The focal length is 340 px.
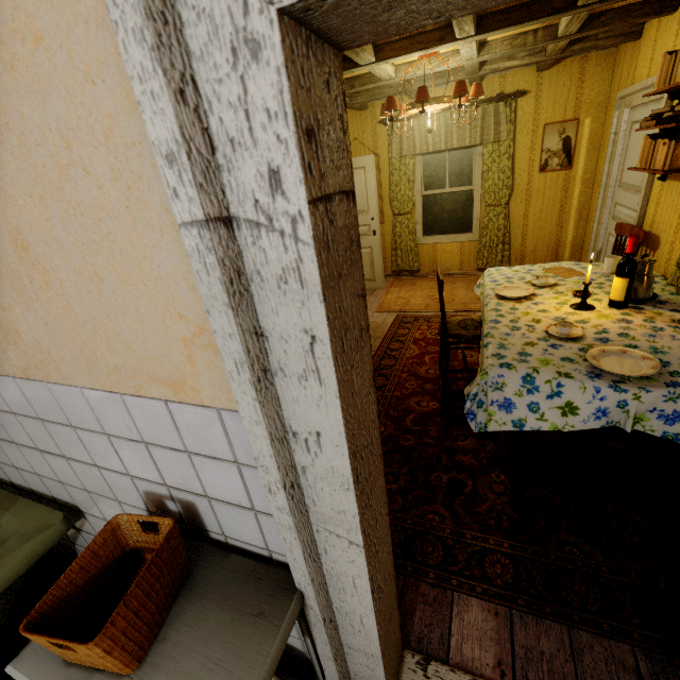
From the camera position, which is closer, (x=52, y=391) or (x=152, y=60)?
(x=152, y=60)

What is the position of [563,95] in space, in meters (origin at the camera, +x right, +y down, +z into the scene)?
(3.07, -3.36, 4.66)

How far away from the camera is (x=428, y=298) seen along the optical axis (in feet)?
17.4

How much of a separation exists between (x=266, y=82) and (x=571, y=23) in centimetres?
400

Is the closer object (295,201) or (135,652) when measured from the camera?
(295,201)

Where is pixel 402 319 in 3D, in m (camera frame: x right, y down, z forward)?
(0.87, -0.29, 4.74)

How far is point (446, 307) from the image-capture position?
16.0ft

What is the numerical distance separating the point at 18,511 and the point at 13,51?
5.88 feet

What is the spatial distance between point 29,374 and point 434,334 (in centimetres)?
379

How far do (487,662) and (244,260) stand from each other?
6.25 ft

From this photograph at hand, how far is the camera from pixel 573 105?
4.68 metres

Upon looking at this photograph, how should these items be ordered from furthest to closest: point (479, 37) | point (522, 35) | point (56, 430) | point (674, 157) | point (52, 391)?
point (522, 35) > point (479, 37) > point (674, 157) > point (56, 430) > point (52, 391)

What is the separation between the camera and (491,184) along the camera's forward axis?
5.32 m

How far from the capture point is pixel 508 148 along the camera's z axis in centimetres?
504

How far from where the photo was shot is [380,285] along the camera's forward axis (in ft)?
19.5

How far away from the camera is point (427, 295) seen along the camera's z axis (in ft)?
17.7

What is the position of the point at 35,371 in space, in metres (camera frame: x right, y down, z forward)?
(-0.96, 0.10, 1.08)

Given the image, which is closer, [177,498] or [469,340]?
[177,498]

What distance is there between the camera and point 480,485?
2.21 m

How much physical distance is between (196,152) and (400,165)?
234 inches

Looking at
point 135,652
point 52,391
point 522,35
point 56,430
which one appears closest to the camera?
point 135,652

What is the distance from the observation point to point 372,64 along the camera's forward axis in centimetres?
317

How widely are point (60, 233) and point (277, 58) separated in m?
0.63
